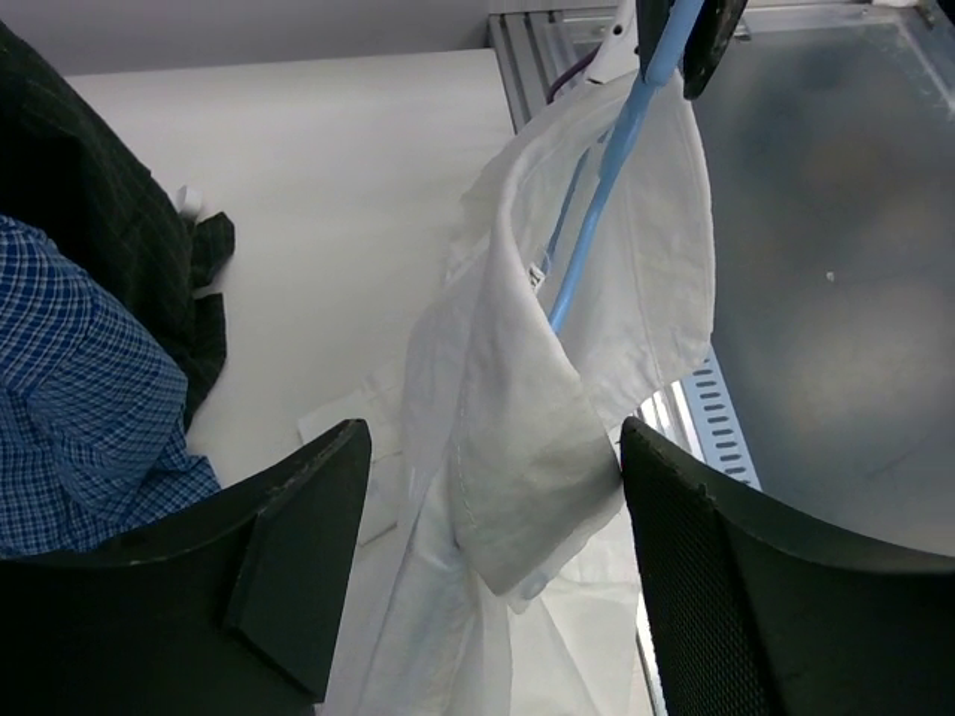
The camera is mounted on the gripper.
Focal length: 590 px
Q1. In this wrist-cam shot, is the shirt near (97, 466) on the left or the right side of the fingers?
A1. Left.

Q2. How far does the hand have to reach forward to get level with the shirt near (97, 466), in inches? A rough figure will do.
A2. 4 in.

